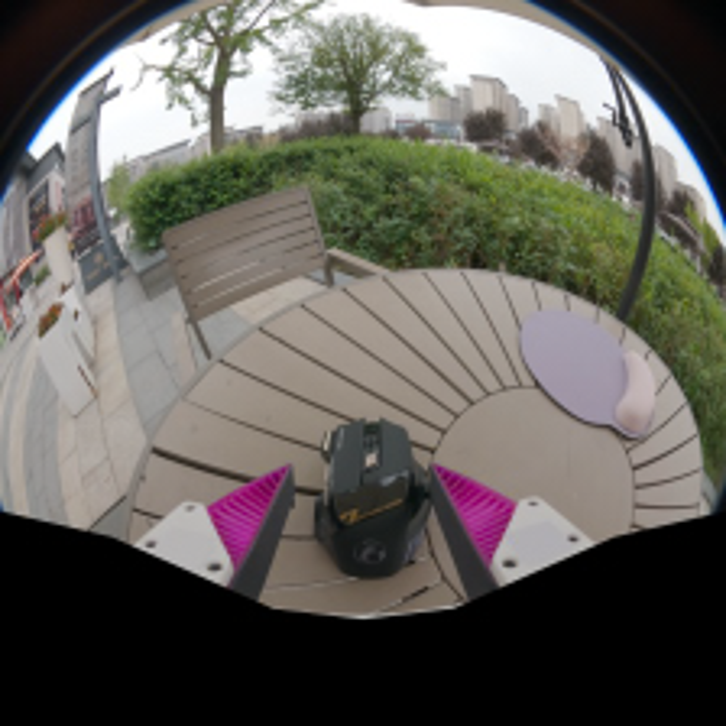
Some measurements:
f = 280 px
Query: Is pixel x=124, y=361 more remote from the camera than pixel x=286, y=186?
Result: No
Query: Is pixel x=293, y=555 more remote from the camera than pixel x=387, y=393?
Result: No
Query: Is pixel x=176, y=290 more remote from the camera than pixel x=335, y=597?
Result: Yes
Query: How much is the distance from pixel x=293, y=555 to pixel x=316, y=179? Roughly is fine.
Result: The distance of pixel x=293, y=555 from pixel x=316, y=179 is about 2.5 meters.
